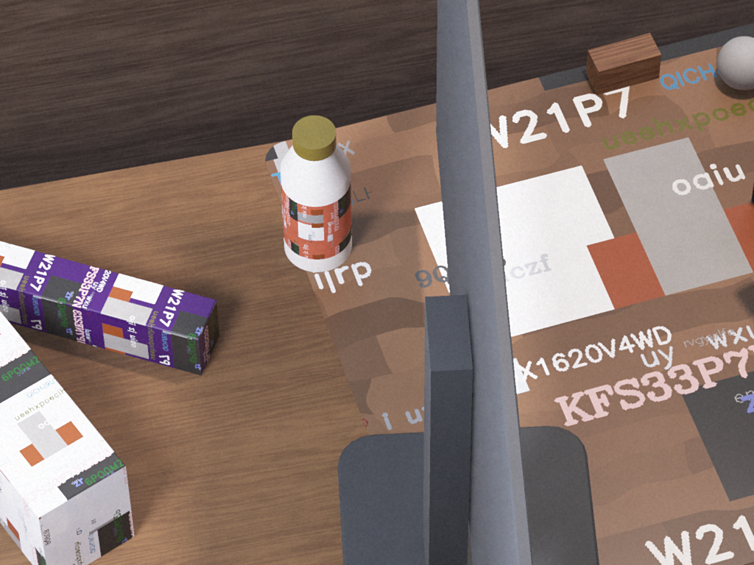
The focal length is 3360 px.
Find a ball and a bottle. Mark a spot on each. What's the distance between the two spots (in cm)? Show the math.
Ball: pixel (737, 63), depth ≈ 245.8 cm
Bottle: pixel (316, 197), depth ≈ 232.1 cm
Offset across the image ≈ 32.2 cm
Depth offset = 245.8 - 232.1 = 13.7 cm
Straight-line distance = √(offset across the image² + depth offset²) = √(32.2² + 13.7²) = 35.0 cm
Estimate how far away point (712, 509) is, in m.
2.27
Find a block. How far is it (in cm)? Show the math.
Location: (623, 64)
Edges: (587, 74), (660, 53)
Apparent size = √((660 - 587)² + (74 - 53)²) = 76 px
True size ≈ 5.6 cm
Distance from the camera = focal length · true size / apparent size = 3360 · 5.6 / 76 = 247.6 cm
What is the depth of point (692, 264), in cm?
239.3
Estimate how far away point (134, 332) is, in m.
2.32
